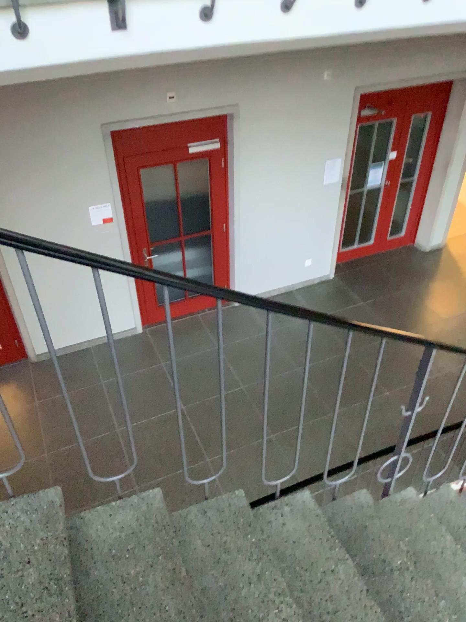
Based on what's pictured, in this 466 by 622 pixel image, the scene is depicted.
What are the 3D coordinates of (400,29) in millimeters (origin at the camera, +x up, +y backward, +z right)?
(1012, -1886, 620)

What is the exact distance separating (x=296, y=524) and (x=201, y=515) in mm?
391

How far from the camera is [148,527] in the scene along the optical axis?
1596 mm

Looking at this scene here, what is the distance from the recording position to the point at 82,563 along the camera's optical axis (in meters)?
1.49

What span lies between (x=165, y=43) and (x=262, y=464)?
1.65 metres

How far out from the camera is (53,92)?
435 centimetres

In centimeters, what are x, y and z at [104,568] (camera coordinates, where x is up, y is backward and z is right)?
(-76, -147, -37)

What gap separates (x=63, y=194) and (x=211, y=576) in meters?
4.08

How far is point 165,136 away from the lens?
492cm

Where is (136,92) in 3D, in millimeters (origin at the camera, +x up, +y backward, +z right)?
(1926, -4660, -874)

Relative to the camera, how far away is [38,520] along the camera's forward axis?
1432mm

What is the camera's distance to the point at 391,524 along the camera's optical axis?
7.17ft

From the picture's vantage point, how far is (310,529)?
195 cm

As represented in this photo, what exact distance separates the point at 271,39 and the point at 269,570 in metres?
1.75

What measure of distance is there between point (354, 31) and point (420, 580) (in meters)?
2.03

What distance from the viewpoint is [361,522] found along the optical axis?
2119 mm

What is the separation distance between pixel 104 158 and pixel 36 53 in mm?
3470

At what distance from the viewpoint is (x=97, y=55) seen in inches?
62.4
